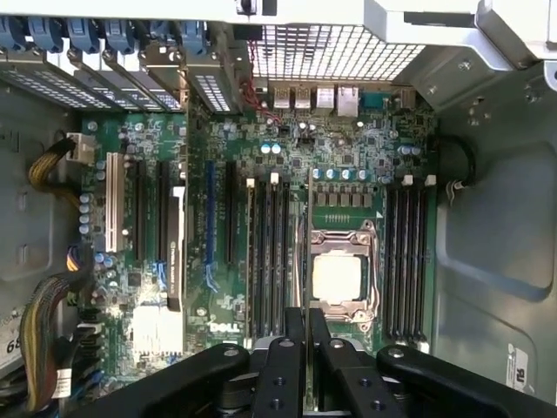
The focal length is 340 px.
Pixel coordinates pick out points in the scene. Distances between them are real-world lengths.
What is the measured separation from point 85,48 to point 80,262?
0.543ft

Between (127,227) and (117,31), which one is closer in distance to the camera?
(117,31)

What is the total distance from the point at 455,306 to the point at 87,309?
1.045 feet

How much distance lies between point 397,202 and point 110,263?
0.261 m

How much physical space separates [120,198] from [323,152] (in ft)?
0.601

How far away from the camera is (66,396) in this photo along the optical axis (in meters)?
0.258

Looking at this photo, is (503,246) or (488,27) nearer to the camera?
(488,27)

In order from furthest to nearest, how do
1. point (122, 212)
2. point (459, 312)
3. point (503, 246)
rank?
point (122, 212) > point (459, 312) > point (503, 246)

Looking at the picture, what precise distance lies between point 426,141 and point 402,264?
0.373ft

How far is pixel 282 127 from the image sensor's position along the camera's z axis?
0.951 ft

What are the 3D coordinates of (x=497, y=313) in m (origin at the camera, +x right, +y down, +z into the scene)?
(0.145, 0.067, 0.223)

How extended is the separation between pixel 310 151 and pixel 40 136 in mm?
218

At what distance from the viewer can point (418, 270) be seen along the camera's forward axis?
0.310 metres

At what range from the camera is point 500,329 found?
22.0 cm

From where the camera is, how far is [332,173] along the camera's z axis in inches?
11.83

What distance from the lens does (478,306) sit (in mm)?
247

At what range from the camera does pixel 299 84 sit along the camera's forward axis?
27.5 centimetres

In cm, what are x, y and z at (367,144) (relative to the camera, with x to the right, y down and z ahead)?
(8.1, -6.2, 30.8)

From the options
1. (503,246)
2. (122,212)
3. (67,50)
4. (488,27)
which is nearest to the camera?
(488,27)

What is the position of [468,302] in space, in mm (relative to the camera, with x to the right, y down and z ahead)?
(146, 68, 259)

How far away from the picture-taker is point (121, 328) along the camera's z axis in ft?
1.016

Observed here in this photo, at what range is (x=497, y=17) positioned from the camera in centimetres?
16.3
